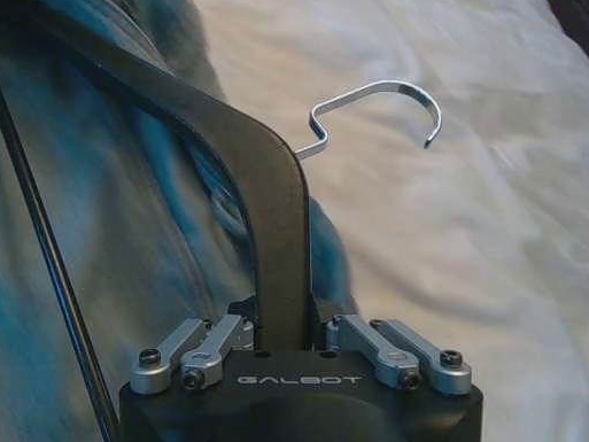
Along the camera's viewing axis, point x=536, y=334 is 48.2 centimeters out.
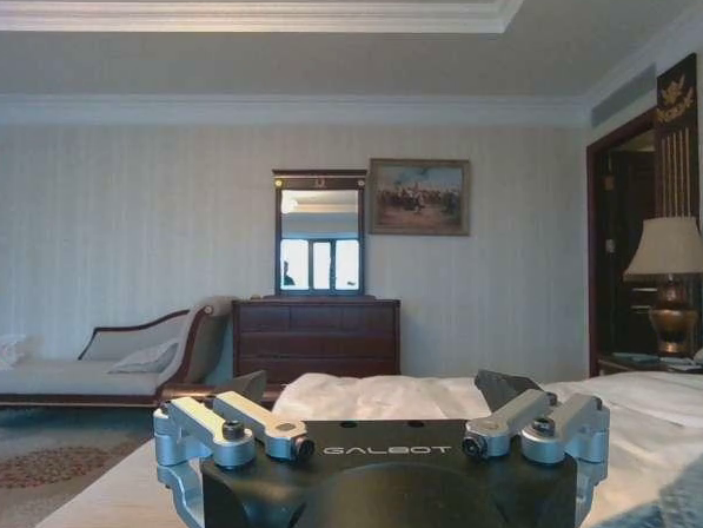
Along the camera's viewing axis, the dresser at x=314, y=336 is 319.8 centimeters out.
